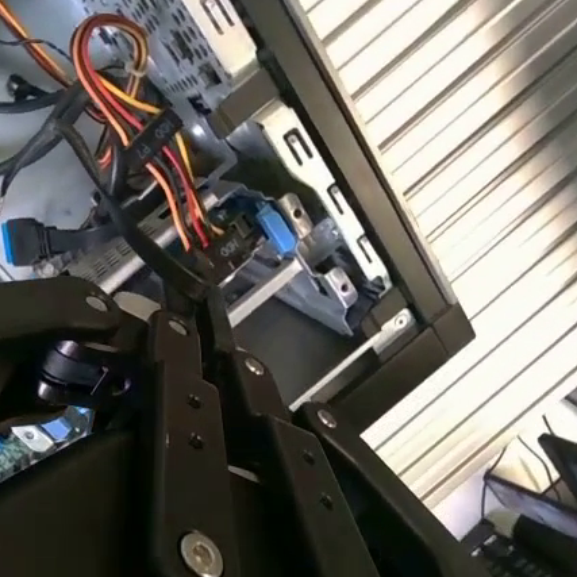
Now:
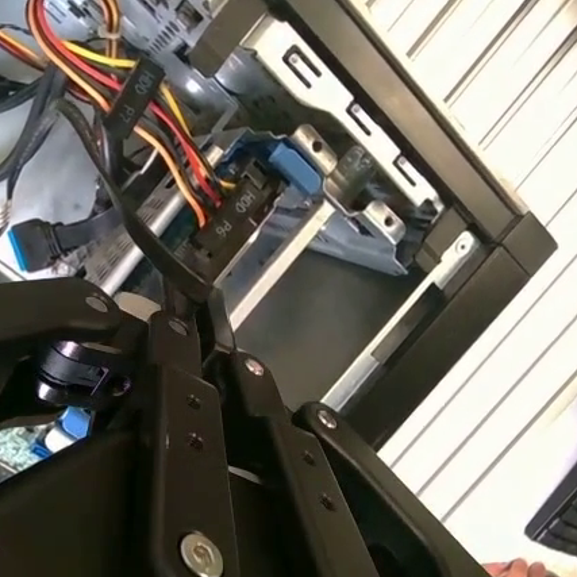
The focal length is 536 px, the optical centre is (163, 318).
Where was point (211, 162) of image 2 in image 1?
[206, 207]
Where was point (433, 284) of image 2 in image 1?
[371, 348]
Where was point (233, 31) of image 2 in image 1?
[247, 106]
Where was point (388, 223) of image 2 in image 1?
[344, 289]
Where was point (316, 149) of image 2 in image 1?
[296, 215]
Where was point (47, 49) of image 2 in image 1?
[83, 77]
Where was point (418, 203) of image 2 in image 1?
[371, 277]
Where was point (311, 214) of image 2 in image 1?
[282, 267]
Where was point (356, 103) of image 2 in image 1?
[336, 185]
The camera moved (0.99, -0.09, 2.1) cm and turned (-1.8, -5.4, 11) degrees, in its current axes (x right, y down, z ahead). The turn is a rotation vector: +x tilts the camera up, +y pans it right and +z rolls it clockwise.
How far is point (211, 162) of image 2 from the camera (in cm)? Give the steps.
Same point in image 1: (206, 207)
Lens distortion: small
Without the rotation = (206, 207) rotated by (1.8, 5.4, -11) degrees = (233, 177)
Disparity in x = 233 - 211 = 22 px
Pixels from centre = 233 - 163 = 70 px
Depth = (focal length · move right - pixels from centre · move ahead) / disparity = (536 · 0.99 - 70 · 2.1) / 22 = (530.64 - 147) / 22 = 383.64 / 22 = 17.4 cm
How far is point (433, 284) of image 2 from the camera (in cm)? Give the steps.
Same point in image 1: (371, 348)
Lens distortion: small
Without the rotation = (371, 348) rotated by (1.8, 5.4, -11) degrees = (432, 285)
Disparity in x = 432 - 433 = -1 px, too small to triangulate
Estimated depth ≈ 17.7 cm
